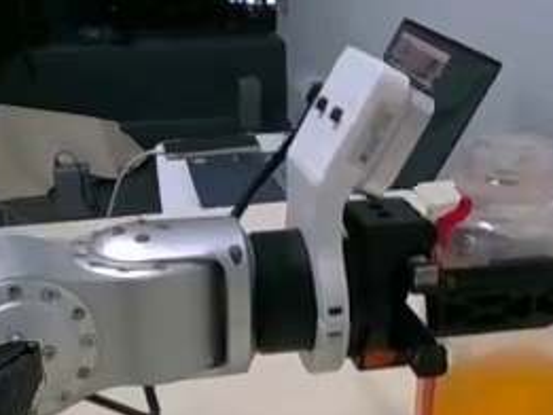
Let me check the distance from the bottle at (492, 346) to the point at (388, 272).
about 59 mm
I want to know how far the bottle at (492, 346) is from the camera.
about 330 mm
What's the depth of the point at (155, 333) in this frame?
about 292 mm
What's the camera's distance to the point at (202, 289)?
about 293 mm
Tell me the distance between the camera and the point at (229, 284).
about 294 mm
Is the point at (191, 282) more than 600 mm from where the picture was taken?
no
What's the depth to the point at (195, 301)?
about 294 mm
